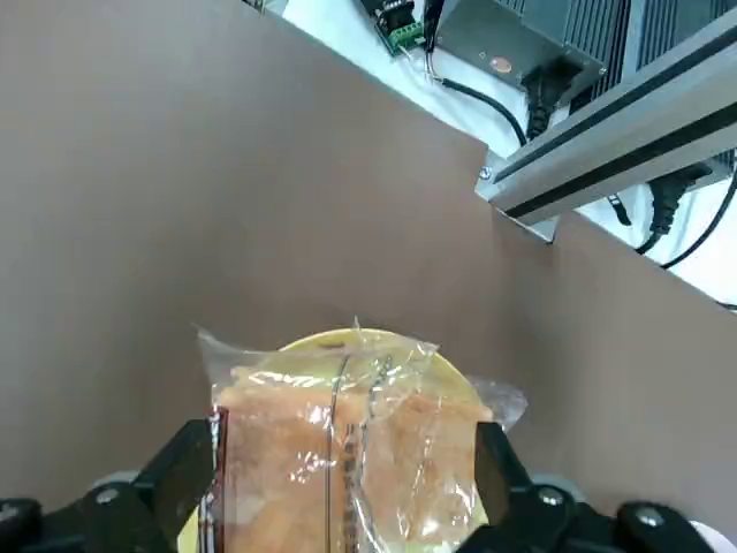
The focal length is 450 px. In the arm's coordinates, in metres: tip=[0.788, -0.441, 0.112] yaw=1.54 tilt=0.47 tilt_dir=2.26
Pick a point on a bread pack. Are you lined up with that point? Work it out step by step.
Bread pack: pixel (344, 432)
Where the gripper would land: (329, 419)
Error right in the image ≈ 0.006 m
Error up in the image ≈ -0.006 m
Image right, in the arm's axes = (cos(yaw), sin(yaw)) = (cos(1.54), sin(1.54)) = (0.031, 1.000)
Image up, in the arm's axes = (-sin(yaw), cos(yaw)) = (-1.000, 0.031)
Move = error right × image right + error up × image up = 0.006 × (0.031, 1.000) + (-0.006) × (-1.000, 0.031) = (0.006, 0.006) m
Target = tip + move = (0.788, -0.441) + (0.006, 0.006) = (0.794, -0.435) m
Distance to move = √(0.006² + 0.006²) = 0.008 m
Lined up (within 0.02 m)? 0.008 < 0.02, so yes
